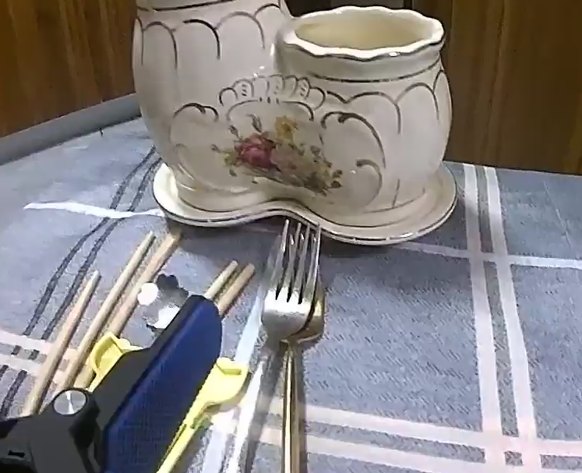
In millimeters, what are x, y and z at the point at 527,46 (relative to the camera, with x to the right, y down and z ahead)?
(240, -197, 424)

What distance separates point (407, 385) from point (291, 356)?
0.173ft

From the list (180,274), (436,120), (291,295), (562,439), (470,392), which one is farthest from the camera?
(180,274)

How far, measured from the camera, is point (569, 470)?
153 millimetres

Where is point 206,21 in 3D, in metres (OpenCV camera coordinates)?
(-0.043, -0.097, 0.206)

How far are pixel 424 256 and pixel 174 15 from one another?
0.184 metres

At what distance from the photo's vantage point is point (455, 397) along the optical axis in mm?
193

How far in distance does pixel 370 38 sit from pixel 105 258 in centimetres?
20.5

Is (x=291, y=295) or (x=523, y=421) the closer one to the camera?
(x=523, y=421)

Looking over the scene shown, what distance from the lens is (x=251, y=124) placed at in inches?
9.13

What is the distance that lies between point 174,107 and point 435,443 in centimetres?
19.3

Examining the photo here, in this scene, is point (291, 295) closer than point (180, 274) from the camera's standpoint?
Yes

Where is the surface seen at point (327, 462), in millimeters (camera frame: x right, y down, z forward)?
(10, 92, 179)

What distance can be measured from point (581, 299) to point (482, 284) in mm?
55

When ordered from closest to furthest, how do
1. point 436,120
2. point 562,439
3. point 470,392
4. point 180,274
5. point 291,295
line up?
point 562,439 → point 470,392 → point 436,120 → point 291,295 → point 180,274

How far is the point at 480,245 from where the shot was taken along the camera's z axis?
0.262 metres

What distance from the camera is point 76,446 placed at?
71 millimetres

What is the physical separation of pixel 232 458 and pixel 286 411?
0.031 meters

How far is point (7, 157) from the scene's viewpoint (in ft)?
4.728

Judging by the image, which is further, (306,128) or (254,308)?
(254,308)

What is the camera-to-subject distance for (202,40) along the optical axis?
0.210 meters

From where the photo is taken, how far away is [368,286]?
0.252m

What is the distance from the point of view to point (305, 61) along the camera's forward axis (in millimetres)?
206
